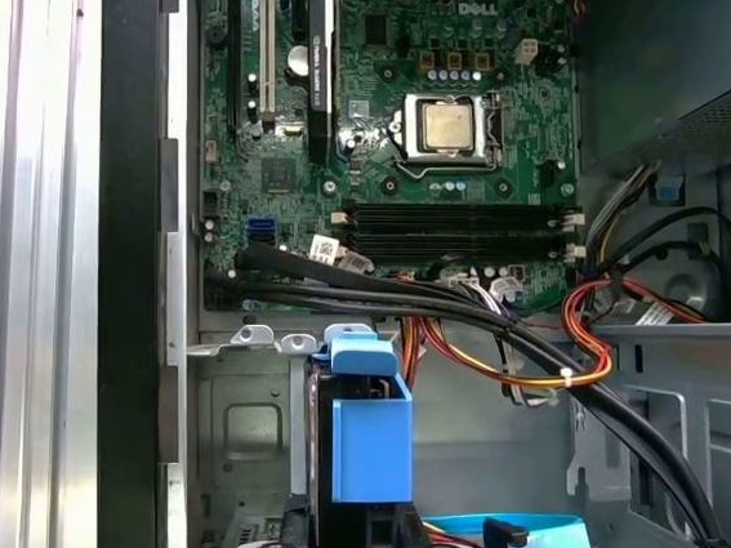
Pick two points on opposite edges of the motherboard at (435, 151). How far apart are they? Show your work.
Actual size ≈ 24.2 cm
Edges: (204, 151), (574, 151)
Size in pixels = 574 - 204 = 370 px
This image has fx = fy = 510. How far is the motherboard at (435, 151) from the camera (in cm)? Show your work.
Depth = focal length × actual size / size in pixels = 510 × 24.2 / 370 = 33.4 cm
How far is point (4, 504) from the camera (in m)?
0.32
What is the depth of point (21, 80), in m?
0.34
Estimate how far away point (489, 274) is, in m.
0.32
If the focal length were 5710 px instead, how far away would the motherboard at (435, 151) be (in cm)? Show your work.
Depth = focal length × actual size / size in pixels = 5710 × 24.2 / 370 = 373.5 cm
